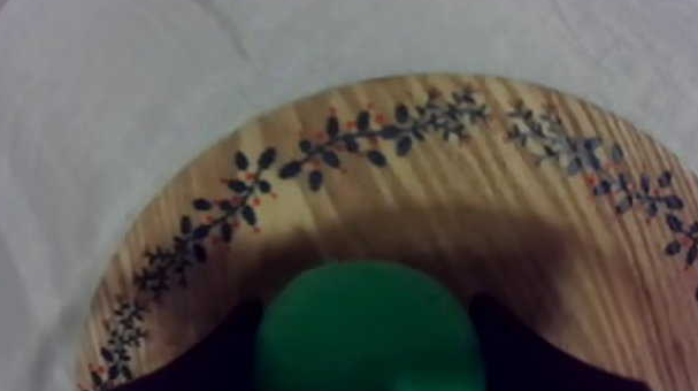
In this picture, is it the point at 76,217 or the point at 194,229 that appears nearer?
the point at 194,229

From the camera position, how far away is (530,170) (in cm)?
15.7

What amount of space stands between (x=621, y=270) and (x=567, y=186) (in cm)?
4.0

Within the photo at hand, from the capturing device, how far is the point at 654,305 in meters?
0.141

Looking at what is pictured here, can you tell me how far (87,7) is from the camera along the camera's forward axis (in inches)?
8.99

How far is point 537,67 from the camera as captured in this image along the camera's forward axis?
6.69 inches

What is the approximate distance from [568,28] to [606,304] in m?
0.119

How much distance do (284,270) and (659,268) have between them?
0.148 meters

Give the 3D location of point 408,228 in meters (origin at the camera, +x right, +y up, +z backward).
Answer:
(0.022, -0.012, -0.163)

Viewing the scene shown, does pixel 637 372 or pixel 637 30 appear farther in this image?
pixel 637 30

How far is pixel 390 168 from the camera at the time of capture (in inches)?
6.52

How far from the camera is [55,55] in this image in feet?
0.745

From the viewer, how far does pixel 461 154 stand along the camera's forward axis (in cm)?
16.2

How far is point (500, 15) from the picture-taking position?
0.176 m

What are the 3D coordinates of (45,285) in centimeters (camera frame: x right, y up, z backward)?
(-17.1, -5.1, -20.4)

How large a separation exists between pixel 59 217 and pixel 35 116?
0.072 m

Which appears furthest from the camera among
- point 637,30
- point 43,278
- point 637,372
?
point 43,278
